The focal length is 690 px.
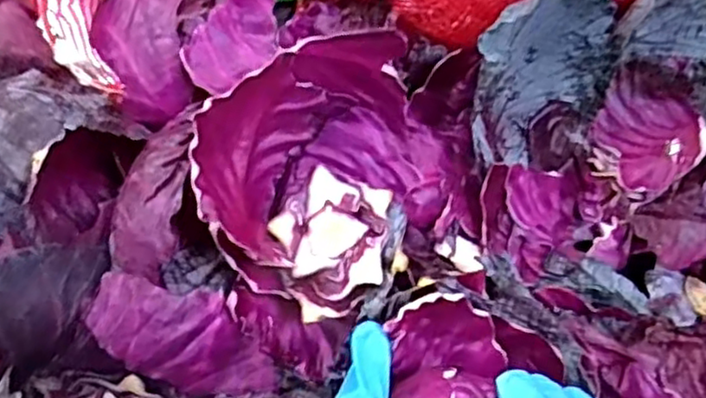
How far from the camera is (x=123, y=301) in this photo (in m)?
0.353

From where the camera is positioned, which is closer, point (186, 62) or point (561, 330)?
point (561, 330)

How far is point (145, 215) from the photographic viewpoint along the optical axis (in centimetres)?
35.0

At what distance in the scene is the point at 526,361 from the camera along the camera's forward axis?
14.19 inches

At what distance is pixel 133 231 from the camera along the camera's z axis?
351 mm

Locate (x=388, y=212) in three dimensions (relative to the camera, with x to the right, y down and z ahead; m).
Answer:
(0.019, 0.007, 0.378)

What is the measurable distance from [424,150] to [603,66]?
119mm

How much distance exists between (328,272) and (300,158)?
0.239 ft

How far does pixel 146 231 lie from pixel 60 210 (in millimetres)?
95

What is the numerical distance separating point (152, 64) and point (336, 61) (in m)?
0.123

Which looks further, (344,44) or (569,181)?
(569,181)

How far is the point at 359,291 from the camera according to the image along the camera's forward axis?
0.363 m

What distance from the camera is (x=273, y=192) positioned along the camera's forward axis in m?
0.399

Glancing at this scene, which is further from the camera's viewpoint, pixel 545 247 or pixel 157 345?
pixel 545 247

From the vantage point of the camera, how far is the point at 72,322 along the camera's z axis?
0.364 meters

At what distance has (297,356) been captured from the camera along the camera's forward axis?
0.382 metres

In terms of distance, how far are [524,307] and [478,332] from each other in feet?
0.091

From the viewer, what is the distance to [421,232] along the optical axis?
40.2cm

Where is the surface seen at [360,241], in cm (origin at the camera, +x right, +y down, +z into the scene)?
(0.4, 2.3, 37.2)

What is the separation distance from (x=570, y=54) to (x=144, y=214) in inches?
10.51

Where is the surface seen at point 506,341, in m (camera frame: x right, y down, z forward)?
(0.081, 0.075, 0.365)
